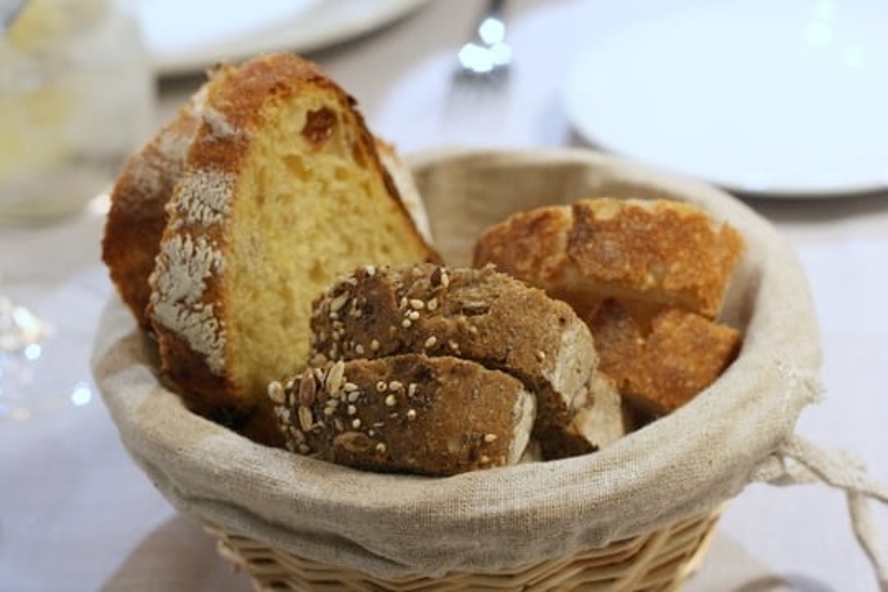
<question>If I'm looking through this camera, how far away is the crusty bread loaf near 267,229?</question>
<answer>18.3 inches</answer>
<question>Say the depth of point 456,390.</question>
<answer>15.9 inches</answer>
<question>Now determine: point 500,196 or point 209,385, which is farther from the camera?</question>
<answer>Point 500,196</answer>
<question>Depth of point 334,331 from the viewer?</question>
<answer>16.9 inches</answer>
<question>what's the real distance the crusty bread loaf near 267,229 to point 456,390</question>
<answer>3.6 inches</answer>
